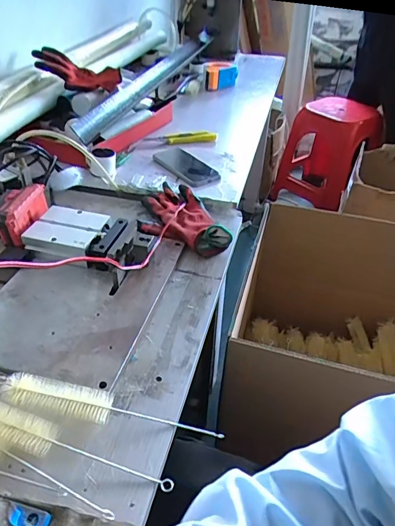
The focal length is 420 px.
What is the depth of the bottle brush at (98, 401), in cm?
45.9
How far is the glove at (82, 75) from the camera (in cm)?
101.3
